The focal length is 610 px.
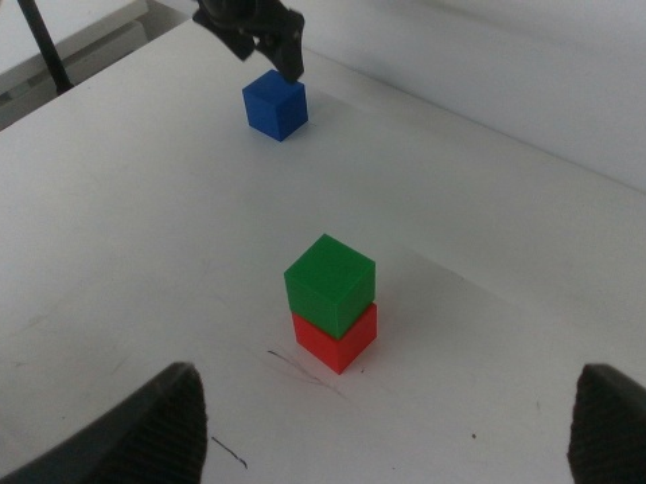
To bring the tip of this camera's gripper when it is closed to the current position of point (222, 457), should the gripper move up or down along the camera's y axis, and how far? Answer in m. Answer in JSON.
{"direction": "down", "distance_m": 0.132}

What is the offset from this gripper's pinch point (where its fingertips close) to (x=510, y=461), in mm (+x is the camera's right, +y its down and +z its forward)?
(129, 134, 336)

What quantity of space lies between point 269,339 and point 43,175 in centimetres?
33.4

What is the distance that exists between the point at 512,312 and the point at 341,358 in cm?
16.5

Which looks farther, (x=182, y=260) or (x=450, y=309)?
(x=182, y=260)

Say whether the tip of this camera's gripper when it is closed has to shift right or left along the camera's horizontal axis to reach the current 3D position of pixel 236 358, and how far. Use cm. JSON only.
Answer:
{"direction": "left", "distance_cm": 8.7}

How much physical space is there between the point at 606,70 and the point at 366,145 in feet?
0.845

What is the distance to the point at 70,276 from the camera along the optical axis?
58.8 centimetres

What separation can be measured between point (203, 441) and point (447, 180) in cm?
56.9

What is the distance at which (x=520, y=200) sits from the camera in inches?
24.83

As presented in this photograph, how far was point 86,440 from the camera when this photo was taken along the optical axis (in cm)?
8.6

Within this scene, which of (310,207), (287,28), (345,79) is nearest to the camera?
(287,28)

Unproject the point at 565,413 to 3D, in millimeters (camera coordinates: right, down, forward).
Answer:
(193, 137, 478)

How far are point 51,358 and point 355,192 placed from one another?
327 millimetres

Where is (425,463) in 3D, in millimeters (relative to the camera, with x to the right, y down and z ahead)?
(78, 167, 457)

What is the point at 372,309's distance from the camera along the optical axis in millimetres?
490

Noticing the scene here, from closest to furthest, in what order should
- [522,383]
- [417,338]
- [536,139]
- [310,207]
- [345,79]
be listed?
1. [522,383]
2. [417,338]
3. [310,207]
4. [536,139]
5. [345,79]

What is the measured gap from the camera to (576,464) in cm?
11.4

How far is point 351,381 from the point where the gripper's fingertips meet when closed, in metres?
0.394

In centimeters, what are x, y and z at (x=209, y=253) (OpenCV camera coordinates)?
(-11.1, 1.1, 60.0)

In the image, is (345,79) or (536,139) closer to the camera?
(536,139)

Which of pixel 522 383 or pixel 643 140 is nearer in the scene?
pixel 522 383

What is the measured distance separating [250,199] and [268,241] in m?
0.061

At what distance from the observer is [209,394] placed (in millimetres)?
503

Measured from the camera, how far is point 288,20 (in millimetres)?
567

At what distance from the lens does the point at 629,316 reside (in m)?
0.535

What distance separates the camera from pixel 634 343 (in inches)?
20.35
